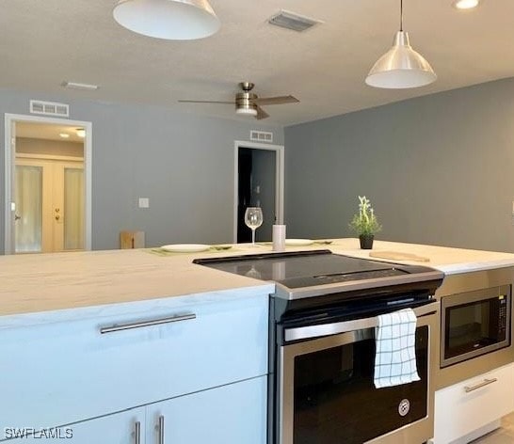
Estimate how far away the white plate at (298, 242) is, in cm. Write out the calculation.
Edge pixels: (285, 242), (314, 242)
Real size ≈ 17.4 cm
Apparent size = 314 − 285 = 29 px
Focal length ≈ 410 px
Distance = focal length × real size ÷ apparent size = 410 × 17.4 ÷ 29 = 246.0 cm
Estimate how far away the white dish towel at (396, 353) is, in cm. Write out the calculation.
Edge pixels: (393, 311), (397, 385)
Real size ≈ 27.0 cm
Apparent size = √((397 − 393)² + (385 − 311)²) = 74 px
Distance = focal length × real size ÷ apparent size = 410 × 27.0 ÷ 74 = 149.6 cm
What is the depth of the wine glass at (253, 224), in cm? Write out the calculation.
Edge pixels: (253, 206), (253, 245)
Real size ≈ 20.2 cm
Apparent size = 245 − 206 = 39 px
Distance = focal length × real size ÷ apparent size = 410 × 20.2 ÷ 39 = 212.4 cm
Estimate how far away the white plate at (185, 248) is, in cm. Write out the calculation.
Edge pixels: (160, 248), (210, 247)
Real size ≈ 25.3 cm
Apparent size = √((210 − 160)² + (248 − 247)²) = 50 px
Distance = focal length × real size ÷ apparent size = 410 × 25.3 ÷ 50 = 207.5 cm
